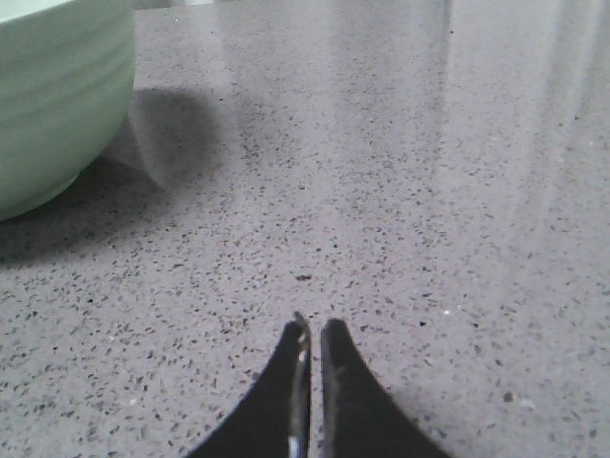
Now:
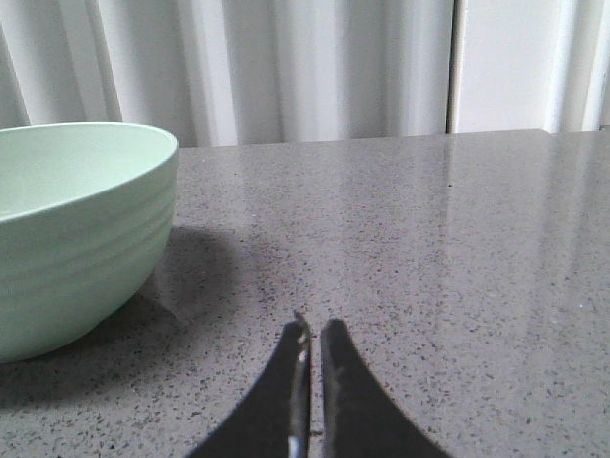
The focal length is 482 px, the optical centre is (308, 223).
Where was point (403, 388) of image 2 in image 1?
[396, 232]
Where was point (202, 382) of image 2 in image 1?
[184, 236]
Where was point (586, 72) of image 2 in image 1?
out of view
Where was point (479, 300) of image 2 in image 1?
[480, 144]
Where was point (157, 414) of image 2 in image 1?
[136, 267]
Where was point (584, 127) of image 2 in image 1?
out of view
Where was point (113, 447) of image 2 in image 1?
[91, 301]
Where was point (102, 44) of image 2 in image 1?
out of view
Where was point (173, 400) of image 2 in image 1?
[153, 254]
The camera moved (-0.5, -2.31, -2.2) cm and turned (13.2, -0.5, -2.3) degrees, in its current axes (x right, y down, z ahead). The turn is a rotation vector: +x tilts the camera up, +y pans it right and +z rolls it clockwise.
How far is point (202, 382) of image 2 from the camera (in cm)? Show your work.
In image 1: (184, 236)
Lens distortion: small
With the camera's turn undone = (184, 236) rotated by (-13.2, 0.5, 2.3) degrees = (182, 345)
Shift in y = 345 − 382 = -37 px
Pixels from centre = 345 − 223 = 122 px
Depth = (focal length × move down − pixels from centre × move ahead) / shift = (482 × (-2.31) − 122 × (-2.2)) / (-37) = (-1113.42 − (-268.4)) / (-37) = -845.02 / (-37) = 22.8 cm
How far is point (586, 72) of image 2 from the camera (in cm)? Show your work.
In image 1: out of view, so can't triangulate
Estimated depth ≈ 59.0 cm
